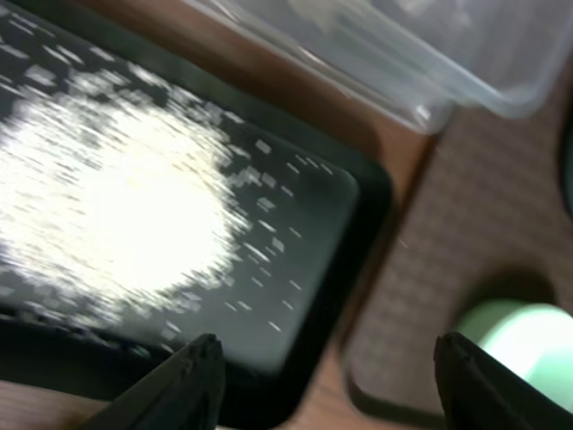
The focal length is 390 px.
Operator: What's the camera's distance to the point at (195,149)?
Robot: 245 millimetres.
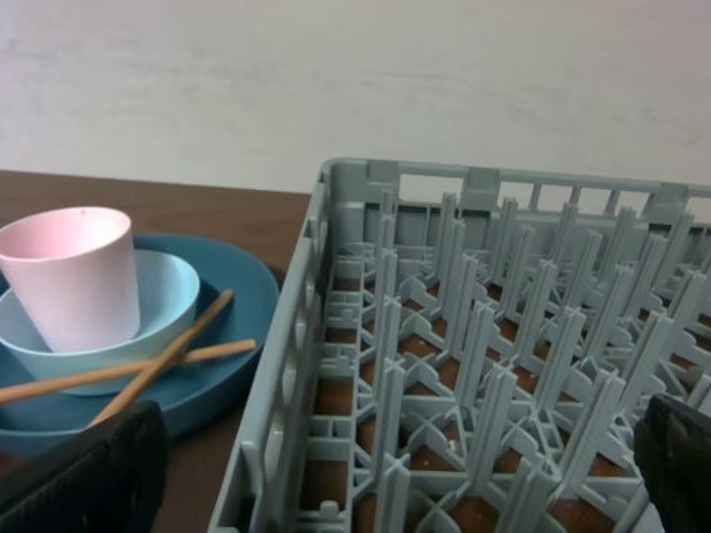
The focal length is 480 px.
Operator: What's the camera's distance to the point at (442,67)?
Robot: 536 millimetres.
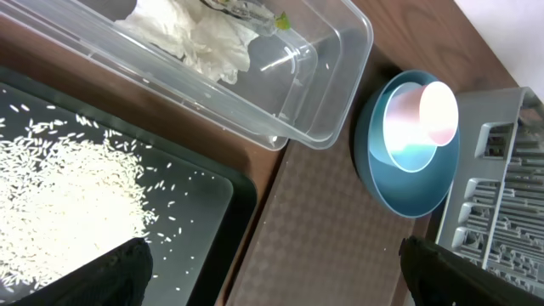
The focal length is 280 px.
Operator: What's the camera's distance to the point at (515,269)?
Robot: 599 millimetres.
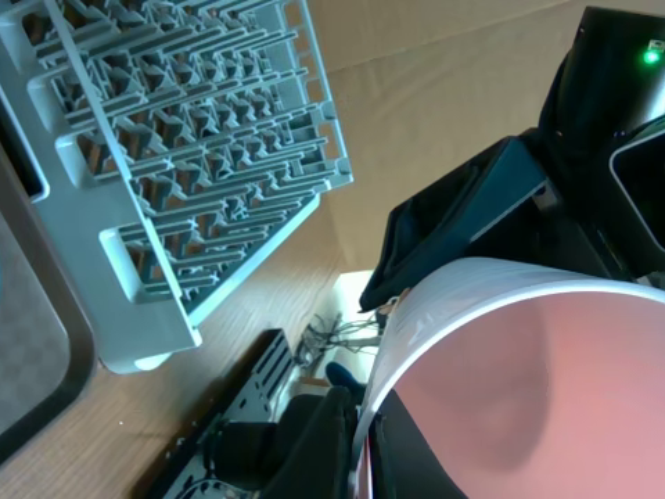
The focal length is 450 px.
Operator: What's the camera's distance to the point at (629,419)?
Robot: 106 millimetres.
